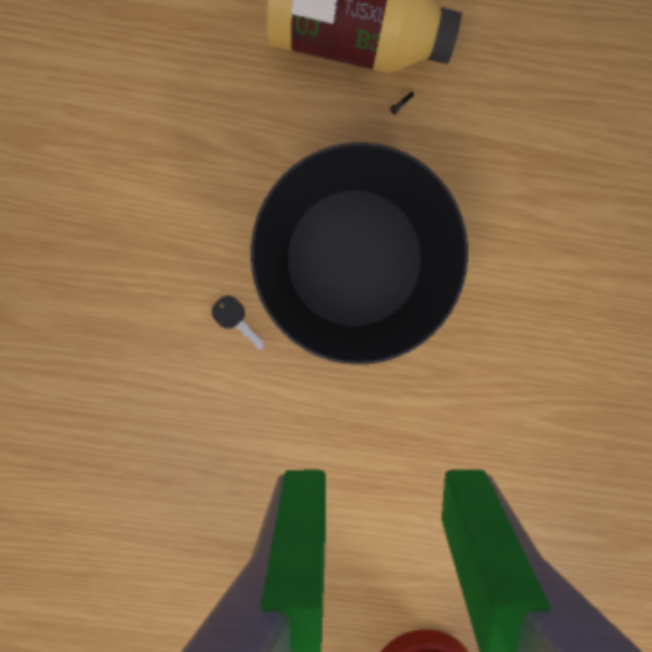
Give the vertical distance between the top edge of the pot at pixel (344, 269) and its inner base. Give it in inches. 2.9
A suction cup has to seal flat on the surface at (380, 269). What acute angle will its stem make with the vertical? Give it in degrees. 0
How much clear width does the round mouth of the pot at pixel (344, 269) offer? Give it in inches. 5.1
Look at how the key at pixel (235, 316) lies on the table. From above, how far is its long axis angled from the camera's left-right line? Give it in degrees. 47
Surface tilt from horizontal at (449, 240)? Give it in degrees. 79
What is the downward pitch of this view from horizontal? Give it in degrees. 84
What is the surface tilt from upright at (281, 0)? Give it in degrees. 63
